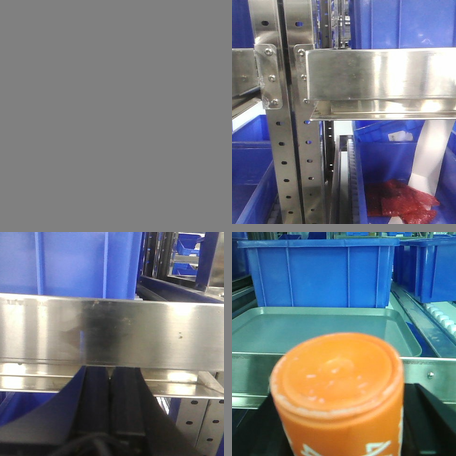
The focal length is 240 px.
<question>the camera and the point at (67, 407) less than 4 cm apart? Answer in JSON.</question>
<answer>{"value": false}</answer>
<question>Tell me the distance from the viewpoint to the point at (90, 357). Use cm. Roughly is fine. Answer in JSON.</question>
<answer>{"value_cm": 23}</answer>
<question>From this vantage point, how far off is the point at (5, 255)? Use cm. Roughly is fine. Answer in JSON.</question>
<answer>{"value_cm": 23}</answer>
